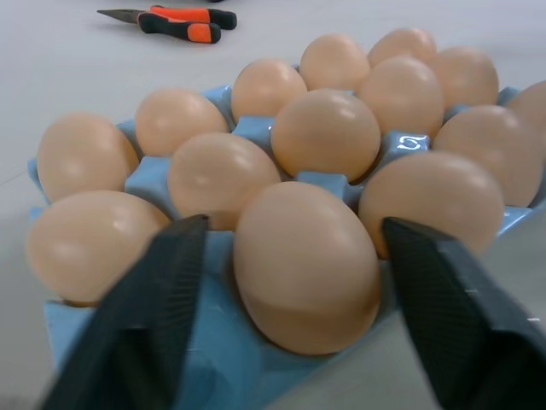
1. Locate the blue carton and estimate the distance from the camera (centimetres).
(409, 143), 13.3 centimetres
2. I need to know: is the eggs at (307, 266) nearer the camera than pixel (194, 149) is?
Yes.
